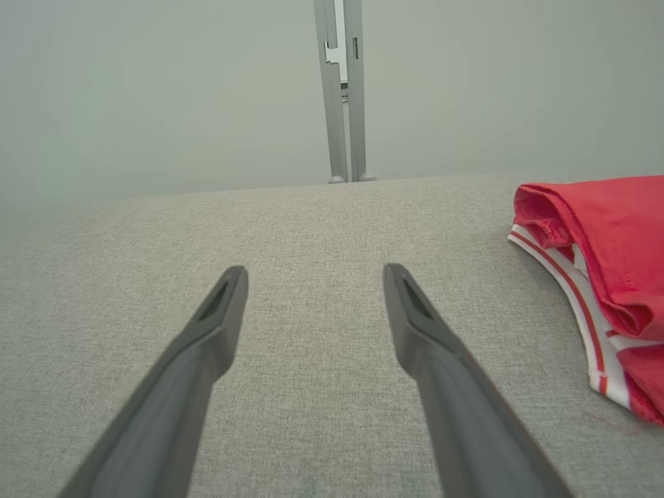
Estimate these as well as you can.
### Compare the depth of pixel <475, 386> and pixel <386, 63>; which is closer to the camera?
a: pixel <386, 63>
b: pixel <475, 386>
b: pixel <475, 386>

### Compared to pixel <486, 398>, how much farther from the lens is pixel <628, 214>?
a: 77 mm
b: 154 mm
b: 154 mm

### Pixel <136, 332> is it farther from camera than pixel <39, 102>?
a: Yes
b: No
b: No

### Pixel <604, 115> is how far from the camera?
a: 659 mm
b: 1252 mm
a: 659 mm

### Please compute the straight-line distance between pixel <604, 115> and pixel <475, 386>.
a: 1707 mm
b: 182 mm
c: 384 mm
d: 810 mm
d: 810 mm

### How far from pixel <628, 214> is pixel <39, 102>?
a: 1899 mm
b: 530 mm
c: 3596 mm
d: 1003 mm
d: 1003 mm

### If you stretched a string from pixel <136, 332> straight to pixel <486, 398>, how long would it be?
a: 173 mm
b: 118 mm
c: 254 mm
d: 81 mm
c: 254 mm

